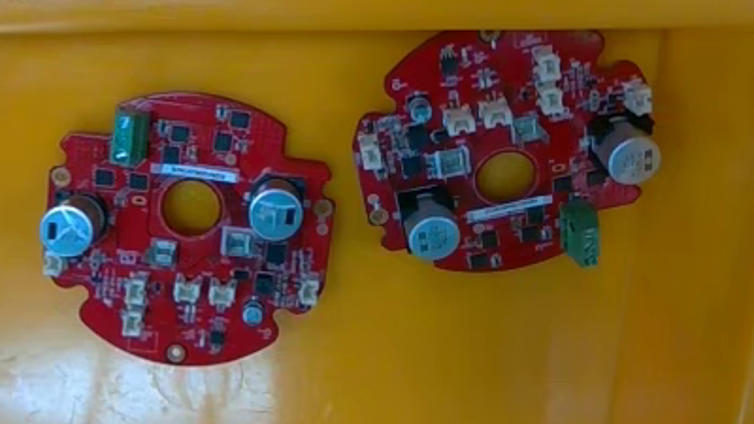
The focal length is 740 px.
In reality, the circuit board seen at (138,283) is 8.8 centimetres wide.
